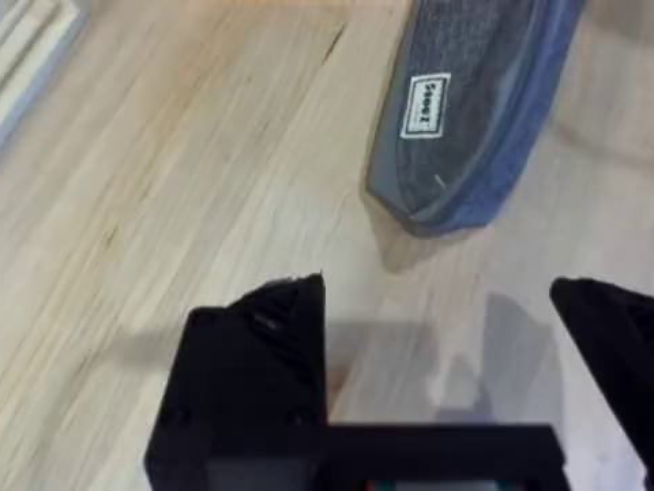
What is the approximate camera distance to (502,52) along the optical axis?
223mm

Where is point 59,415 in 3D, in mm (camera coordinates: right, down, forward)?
(-131, 83, 242)

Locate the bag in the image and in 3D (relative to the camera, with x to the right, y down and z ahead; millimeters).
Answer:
[474, 109], at (67, -62, 227)

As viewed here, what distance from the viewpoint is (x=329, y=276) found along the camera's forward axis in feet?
0.88

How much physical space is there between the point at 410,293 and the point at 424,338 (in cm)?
2.5

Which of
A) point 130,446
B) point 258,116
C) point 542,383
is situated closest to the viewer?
point 130,446

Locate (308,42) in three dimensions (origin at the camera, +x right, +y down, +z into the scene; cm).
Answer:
(-1.1, -12.4, 30.5)

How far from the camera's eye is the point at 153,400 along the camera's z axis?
9.73 inches

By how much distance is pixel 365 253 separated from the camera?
0.900 feet

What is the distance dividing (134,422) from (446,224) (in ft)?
0.61

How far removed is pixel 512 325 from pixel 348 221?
0.349ft

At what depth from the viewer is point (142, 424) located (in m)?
0.24

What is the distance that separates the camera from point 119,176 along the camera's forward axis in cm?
27.4

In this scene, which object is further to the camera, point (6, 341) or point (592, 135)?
point (592, 135)

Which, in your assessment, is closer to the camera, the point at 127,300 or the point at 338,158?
the point at 127,300

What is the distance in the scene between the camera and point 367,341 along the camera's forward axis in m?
0.26

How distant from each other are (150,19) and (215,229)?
13.8 cm

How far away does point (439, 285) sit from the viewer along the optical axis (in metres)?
0.27
